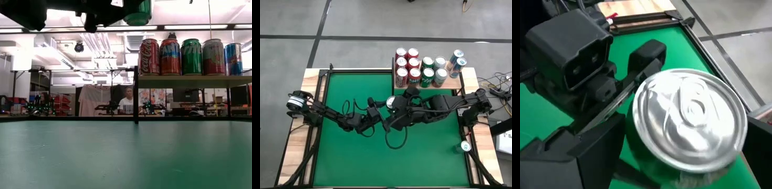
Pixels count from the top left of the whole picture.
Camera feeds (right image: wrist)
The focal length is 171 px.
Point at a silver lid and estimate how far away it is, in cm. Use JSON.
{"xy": [690, 126], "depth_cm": 6.8}
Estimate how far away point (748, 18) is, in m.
2.566
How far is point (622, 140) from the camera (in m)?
0.099
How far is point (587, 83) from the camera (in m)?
0.149
